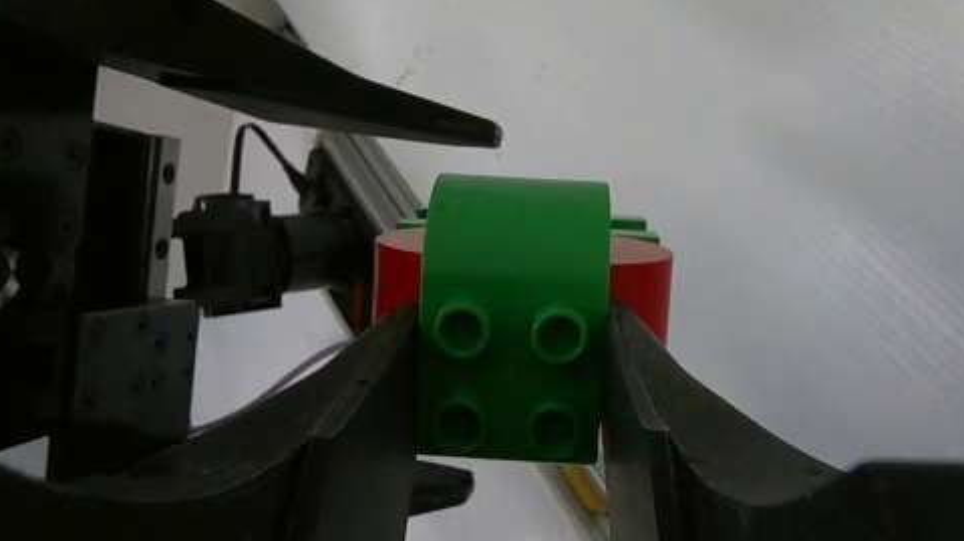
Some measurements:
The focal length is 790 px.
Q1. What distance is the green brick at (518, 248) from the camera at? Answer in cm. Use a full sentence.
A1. Relative to the camera, the green brick at (518, 248) sits at a depth of 13.2 centimeters.

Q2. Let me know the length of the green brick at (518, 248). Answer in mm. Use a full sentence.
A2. The true length of the green brick at (518, 248), not its pixel size, is 47 millimeters.

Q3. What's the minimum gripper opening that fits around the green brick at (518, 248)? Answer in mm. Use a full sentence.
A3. The physical width of the green brick at (518, 248) comes out to 31 millimeters.

